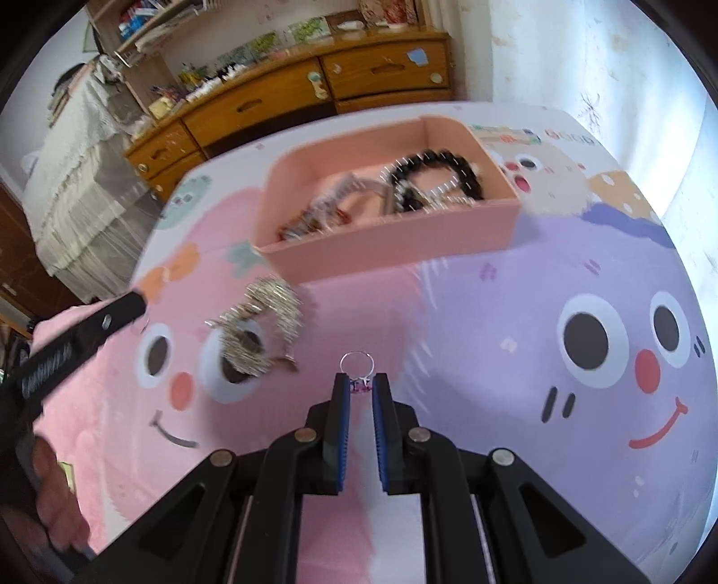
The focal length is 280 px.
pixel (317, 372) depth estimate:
171 mm
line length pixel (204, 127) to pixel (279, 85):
298 mm
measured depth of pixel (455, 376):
150 mm
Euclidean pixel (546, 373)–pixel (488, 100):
537 mm
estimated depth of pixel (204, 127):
640 mm
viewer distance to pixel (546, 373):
135 mm
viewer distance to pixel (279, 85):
552 mm
